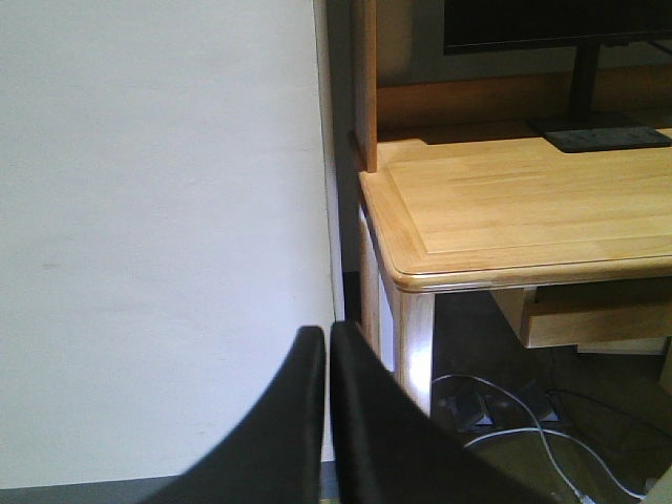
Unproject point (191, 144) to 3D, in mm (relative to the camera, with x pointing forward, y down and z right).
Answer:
(756, -124, -192)

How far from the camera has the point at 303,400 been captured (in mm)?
85

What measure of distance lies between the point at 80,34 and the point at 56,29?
0.030m

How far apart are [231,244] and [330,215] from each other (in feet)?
0.539

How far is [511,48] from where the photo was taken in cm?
79.3

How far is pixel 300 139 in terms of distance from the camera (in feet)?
2.489

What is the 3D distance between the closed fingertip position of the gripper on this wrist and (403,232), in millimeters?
505

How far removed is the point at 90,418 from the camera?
3.225 feet

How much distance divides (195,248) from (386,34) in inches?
20.07

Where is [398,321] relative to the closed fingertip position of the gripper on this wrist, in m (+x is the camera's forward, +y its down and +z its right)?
(0.470, 0.073, 0.083)

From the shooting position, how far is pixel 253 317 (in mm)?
899

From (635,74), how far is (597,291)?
1.964 ft

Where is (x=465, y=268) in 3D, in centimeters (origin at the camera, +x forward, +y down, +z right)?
(53.9, 3.9, 14.5)

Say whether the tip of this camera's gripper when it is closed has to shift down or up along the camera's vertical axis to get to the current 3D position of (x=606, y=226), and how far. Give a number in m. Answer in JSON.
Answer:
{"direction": "up", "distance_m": 0.035}

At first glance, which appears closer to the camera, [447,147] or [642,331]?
[642,331]

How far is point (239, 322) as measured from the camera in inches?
35.54

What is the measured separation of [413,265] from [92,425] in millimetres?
764

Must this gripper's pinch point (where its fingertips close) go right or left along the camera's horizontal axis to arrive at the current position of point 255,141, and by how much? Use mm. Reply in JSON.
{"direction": "left", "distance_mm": 100}

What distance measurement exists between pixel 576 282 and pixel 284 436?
22.68 inches

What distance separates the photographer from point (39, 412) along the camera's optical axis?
973 millimetres

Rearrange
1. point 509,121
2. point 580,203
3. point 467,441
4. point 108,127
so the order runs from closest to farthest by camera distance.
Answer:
point 580,203 → point 108,127 → point 509,121 → point 467,441

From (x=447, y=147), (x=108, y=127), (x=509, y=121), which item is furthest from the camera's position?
(x=509, y=121)

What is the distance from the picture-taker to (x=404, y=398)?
0.087m

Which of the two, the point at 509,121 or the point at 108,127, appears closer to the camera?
the point at 108,127

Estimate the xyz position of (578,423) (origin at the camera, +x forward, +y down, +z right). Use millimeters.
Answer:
(1266, 464, 608)

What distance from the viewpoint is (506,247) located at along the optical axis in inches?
22.45

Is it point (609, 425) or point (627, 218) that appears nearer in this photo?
point (627, 218)
